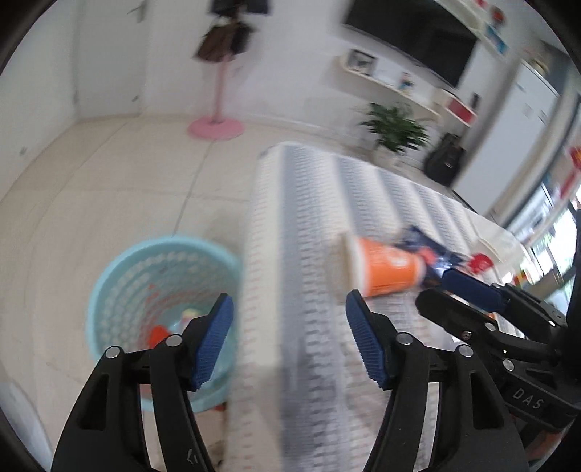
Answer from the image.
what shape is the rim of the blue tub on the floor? the rim is round.
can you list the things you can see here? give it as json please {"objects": ["black gripper", "light blue tub", "table with striped cover", "orange and white item", "potted plant", "pink stand", "wall shelf", "tiled floor"]}
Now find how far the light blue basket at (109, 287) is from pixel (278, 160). 15.7 inches
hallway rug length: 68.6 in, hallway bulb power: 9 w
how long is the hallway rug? 68.6 in
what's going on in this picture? a black robot gripper is held over a room with a striped table that has an orange and white item and other clutter on it, next to a round light blue tub on the tiled floor.
